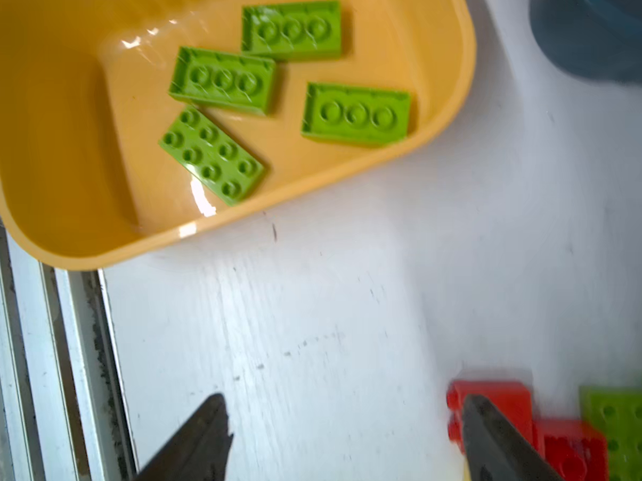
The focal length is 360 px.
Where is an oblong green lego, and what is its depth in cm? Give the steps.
Location: (219, 79)
Opposite edges: (218, 106), (227, 53)
Size in the image = √((227 − 218)² + (106 − 53)²) = 54 px
True size ≈ 3.4 cm
Distance from the camera = focal length × true size ÷ size in the image = 360 × 3.4 ÷ 54 = 22.7 cm
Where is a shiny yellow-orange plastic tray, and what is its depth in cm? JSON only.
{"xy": [88, 17], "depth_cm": 22.7}
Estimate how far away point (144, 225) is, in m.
0.236
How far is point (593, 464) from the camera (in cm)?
18.3
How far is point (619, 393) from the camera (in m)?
0.195
